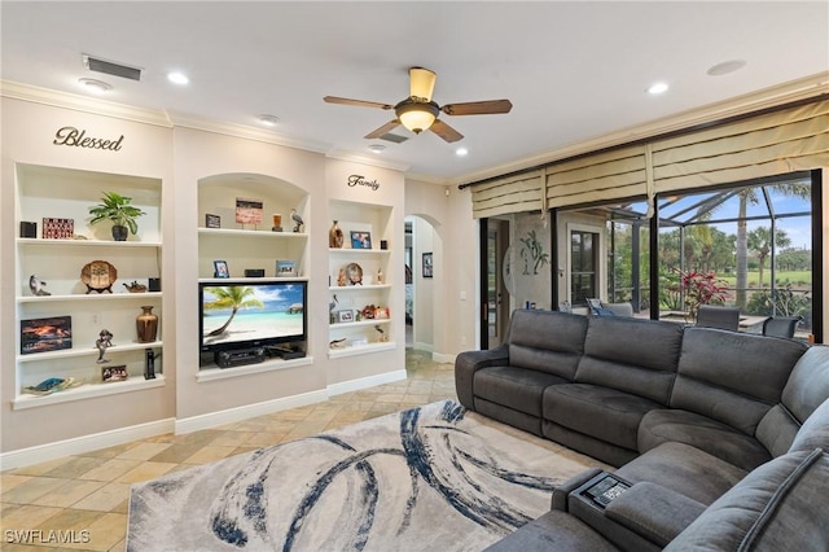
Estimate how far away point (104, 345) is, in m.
3.430
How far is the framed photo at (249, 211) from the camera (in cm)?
423.0
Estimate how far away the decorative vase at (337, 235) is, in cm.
487.5
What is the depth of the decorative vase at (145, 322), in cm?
358.6
